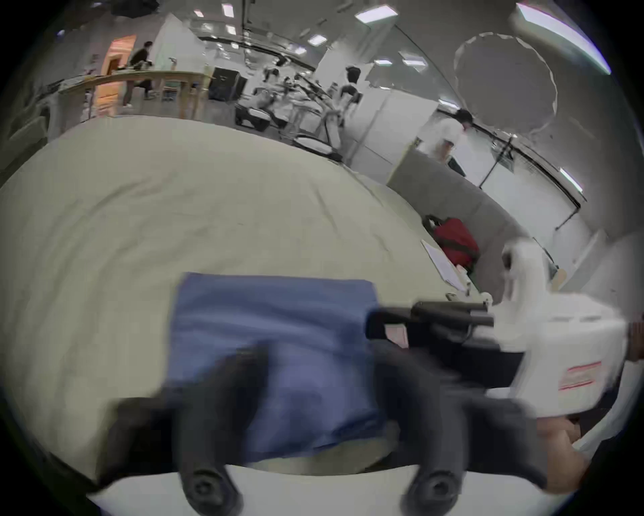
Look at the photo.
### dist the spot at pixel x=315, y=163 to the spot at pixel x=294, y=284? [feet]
2.4 ft

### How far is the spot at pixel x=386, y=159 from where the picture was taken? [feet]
8.5 ft

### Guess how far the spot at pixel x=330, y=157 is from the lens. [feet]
7.5 ft

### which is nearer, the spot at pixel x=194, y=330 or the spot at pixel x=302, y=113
the spot at pixel x=194, y=330

